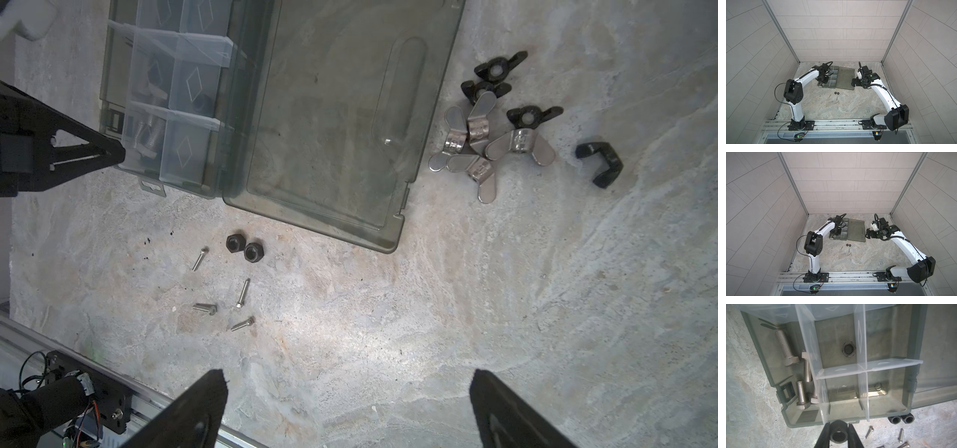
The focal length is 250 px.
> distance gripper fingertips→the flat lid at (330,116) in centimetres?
25.8 cm
